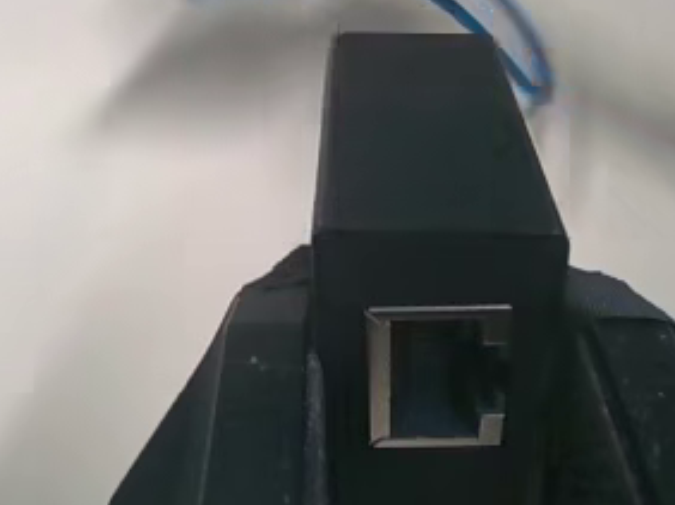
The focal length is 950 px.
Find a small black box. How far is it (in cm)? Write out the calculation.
Location: (439, 345)
Endpoints: (324, 369), (547, 375)
Apparent size = √((547 - 324)² + (375 - 369)²) = 223 px
Physical size ≈ 1.8 cm
Depth = focal length × physical size / apparent size = 950 × 1.8 / 223 = 7.7 cm
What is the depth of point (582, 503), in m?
0.072
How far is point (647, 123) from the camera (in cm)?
40.5
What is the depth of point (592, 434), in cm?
7.0
